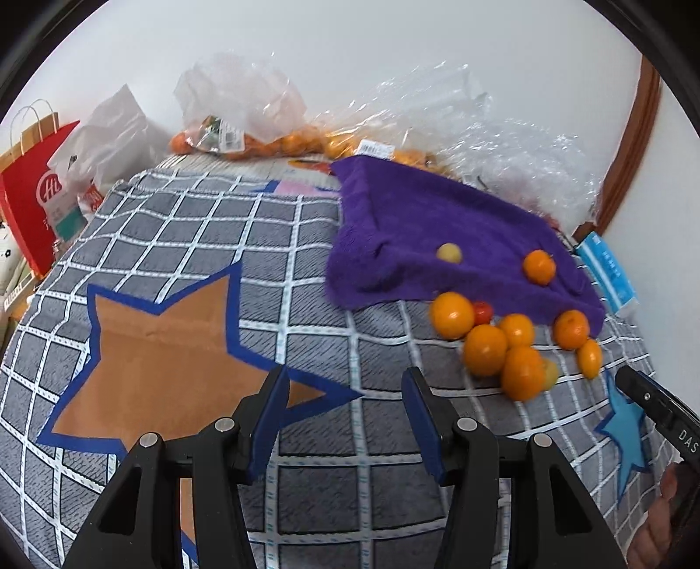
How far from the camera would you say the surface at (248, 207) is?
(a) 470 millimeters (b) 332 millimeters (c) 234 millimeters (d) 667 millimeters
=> (c)
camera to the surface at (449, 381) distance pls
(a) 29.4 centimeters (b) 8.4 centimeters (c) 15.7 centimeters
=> (c)
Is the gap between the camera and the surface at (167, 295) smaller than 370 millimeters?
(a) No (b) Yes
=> (b)
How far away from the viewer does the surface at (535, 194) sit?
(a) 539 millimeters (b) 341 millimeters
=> (b)
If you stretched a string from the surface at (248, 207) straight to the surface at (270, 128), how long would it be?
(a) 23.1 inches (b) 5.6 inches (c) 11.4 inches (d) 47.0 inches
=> (b)
